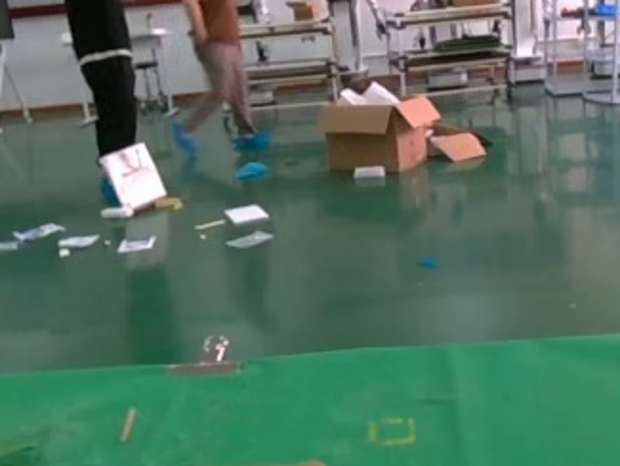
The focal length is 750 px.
Query: Need depth of the surface at (138, 314) from the camera. Use metres. No need to be exact.
Result: 3.0
Query: how much further back is the surface at (290, 23) compared to the surface at (42, 287)
Use metres. No need to be exact.
Result: 3.2
Query: Checking: how far is the surface at (54, 191) from my camera right now, in metres? No need to be exact.
Result: 5.0
Query: From the camera's viewpoint, is the surface at (384, 256) closer in than the surface at (252, 314)?
Result: no
Query: So how far away from us is the surface at (235, 256) in this picture, in metres? No need to be exact.
Result: 3.5
